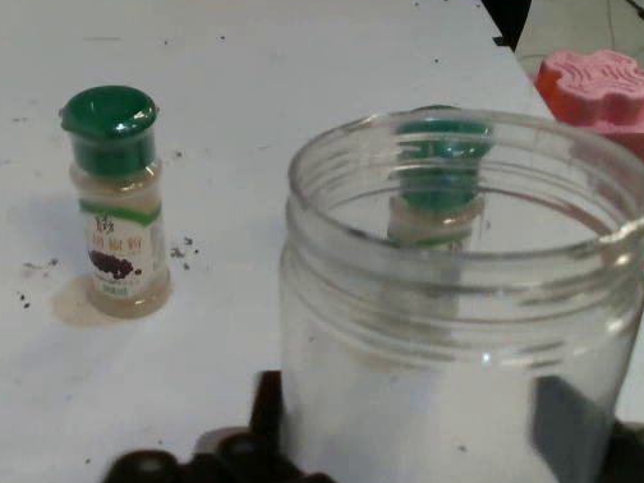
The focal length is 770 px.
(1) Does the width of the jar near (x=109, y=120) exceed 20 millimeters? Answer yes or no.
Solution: yes
